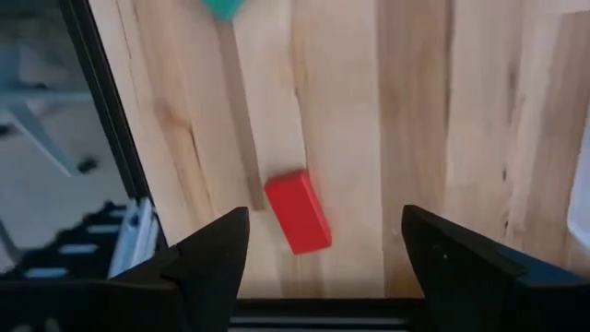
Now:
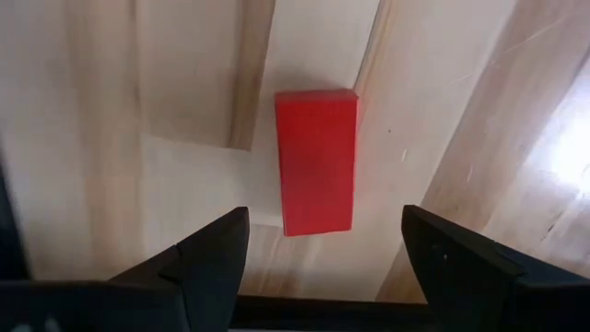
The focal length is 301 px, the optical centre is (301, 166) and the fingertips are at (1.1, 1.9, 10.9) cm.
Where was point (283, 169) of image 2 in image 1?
[278, 217]
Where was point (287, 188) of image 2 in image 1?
[284, 227]
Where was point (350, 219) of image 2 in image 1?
[328, 240]
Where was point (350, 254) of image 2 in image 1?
[350, 264]
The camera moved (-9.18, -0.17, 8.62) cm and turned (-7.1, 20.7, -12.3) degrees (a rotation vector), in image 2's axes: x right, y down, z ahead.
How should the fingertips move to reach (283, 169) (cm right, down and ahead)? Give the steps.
Match in image 1: (278, 217)
Lens distortion: small
Without the rotation = (278, 217) rotated by (7.1, -20.7, 12.3) degrees = (154, 163)
Disparity in x = 154 − 283 = -129 px
Pixels from centre = 154 − 301 = -147 px
Depth = (focal length × move right − pixels from centre × move ahead) / disparity = (301 × (-9.18) − (-147) × 8.62) / (-129) = (-2763.18 − (-1267.14)) / (-129) = -1496.04 / (-129) = 11.6 cm
Right of the camera = (x − centre x) × depth / focal length = (283 − 301) × 11.6 / 301 = -0.7 cm
Down from the camera = (y − centre y) × depth / focal length = (169 − 166) × 11.6 / 301 = 0.1 cm
From the fingertips = (right, down, depth) − fingertips = (-0.7, 0.1, 11.6) − (1.1, 1.9, 10.9) = (-1.8, -1.8, 0.7) cm
Would closing now pinch that exact spot? maybe
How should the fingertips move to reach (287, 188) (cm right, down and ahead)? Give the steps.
Match in image 1: (284, 227)
Lens distortion: small
Without the rotation = (284, 227) rotated by (7.1, -20.7, 12.3) degrees = (159, 175)
Disparity in x = 159 − 287 = -128 px
Pixels from centre = 159 − 301 = -142 px
Depth = (focal length × move right − pixels from centre × move ahead) / disparity = (301 × (-9.18) − (-142) × 8.62) / (-128) = (-2763.18 − (-1224.04)) / (-128) = -1539.14 / (-128) = 12.0 cm
Right of the camera = (x − centre x) × depth / focal length = (287 − 301) × 12.0 / 301 = -0.6 cm
Down from the camera = (y − centre y) × depth / focal length = (188 − 166) × 12.0 / 301 = 0.9 cm
From the fingertips = (right, down, depth) − fingertips = (-0.6, 0.9, 12.0) − (1.1, 1.9, 10.9) = (-1.7, -1.0, 1.1) cm
Would closing now pinch that exact spot? maybe
